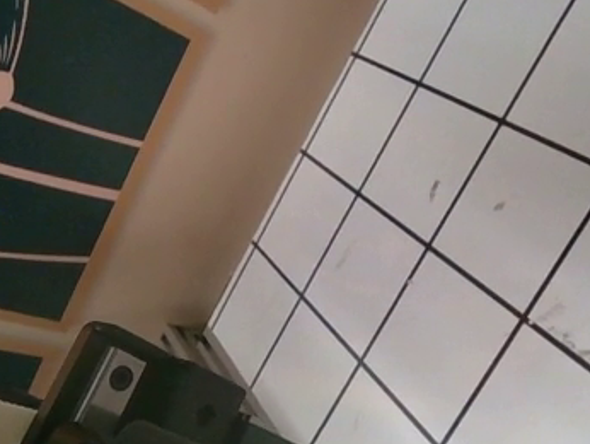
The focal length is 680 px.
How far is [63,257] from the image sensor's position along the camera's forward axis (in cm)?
66.6

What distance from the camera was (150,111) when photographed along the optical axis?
64.8cm

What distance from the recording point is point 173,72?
0.643 metres

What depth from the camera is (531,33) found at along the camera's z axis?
46.4 centimetres

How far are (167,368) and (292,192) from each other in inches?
18.76

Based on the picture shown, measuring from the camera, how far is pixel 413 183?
511 millimetres

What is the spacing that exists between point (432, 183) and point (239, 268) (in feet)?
0.802

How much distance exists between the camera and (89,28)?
0.600m

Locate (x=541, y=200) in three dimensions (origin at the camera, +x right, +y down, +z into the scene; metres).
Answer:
(0.155, -0.013, 0.415)

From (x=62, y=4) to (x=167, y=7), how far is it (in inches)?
3.47

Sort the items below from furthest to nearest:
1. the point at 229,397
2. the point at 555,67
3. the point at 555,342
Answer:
the point at 555,67
the point at 555,342
the point at 229,397

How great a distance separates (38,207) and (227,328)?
0.676 feet

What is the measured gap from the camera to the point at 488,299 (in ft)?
1.388

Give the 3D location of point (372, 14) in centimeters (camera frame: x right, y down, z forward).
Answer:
(7.1, -18.8, 62.2)

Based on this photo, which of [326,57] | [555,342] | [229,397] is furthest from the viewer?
[326,57]

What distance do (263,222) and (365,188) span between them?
0.141 meters

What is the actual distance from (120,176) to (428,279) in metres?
0.332

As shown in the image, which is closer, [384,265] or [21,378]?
[384,265]

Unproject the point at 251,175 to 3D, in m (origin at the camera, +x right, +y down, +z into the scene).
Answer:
(-0.044, -0.048, 0.710)

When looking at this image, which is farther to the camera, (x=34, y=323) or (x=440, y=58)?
(x=34, y=323)

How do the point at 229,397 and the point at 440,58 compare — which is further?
the point at 440,58

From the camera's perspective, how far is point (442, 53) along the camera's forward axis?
0.529 m

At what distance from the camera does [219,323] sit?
66.7cm
